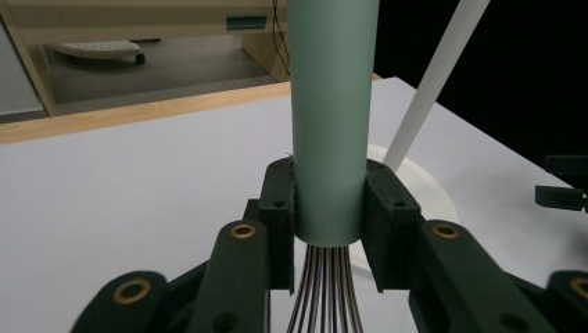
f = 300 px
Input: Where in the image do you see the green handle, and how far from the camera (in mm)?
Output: 330,131, 83 mm
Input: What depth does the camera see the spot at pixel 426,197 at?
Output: 379 mm
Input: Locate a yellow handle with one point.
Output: can't see any yellow handle
